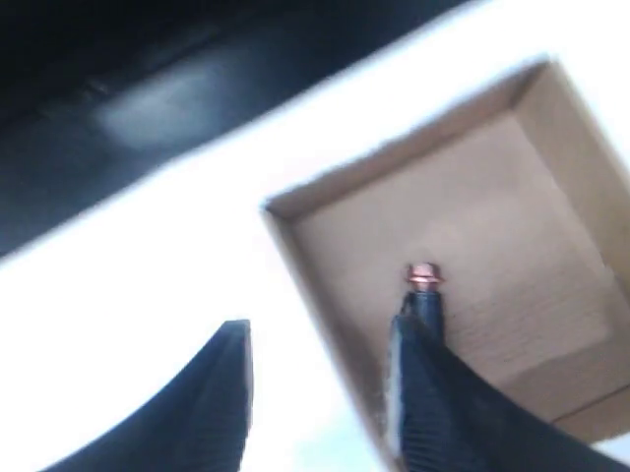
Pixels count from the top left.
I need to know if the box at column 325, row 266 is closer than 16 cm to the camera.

no

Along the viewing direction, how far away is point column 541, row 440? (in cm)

6.7

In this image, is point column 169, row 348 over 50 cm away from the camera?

no

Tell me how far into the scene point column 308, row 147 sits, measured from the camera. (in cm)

35.8

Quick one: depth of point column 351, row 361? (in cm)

32.0

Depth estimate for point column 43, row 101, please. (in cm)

41.1

